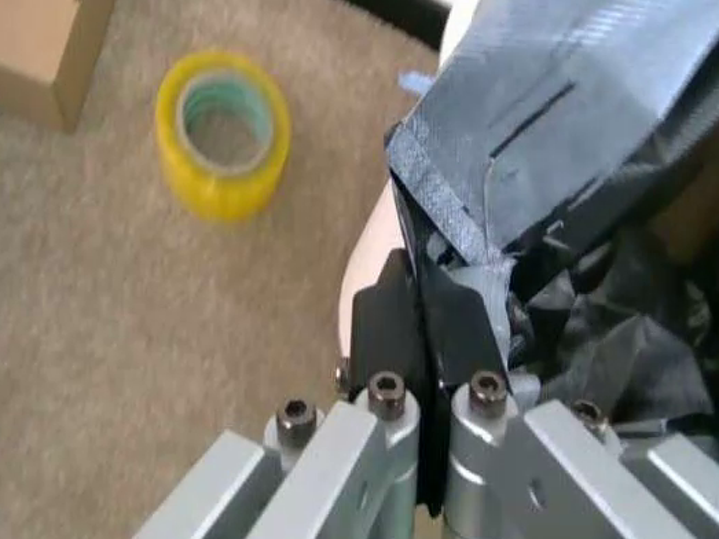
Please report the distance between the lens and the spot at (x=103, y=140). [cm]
I'd estimate 42.3 cm.
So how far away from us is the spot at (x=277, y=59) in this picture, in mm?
Approximately 515 mm.
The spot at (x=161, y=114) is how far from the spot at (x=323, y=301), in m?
The distance is about 0.199 m.
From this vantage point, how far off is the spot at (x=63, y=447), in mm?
It's about 350 mm away.
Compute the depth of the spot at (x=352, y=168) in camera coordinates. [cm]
Close to 51.1 cm.
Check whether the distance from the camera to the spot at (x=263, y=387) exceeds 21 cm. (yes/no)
yes
